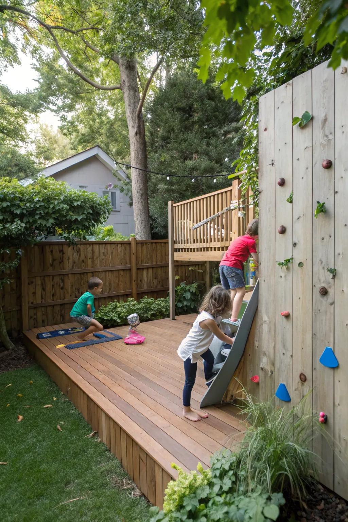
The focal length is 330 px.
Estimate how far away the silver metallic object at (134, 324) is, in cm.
495.3
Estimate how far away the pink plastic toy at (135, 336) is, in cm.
478.5
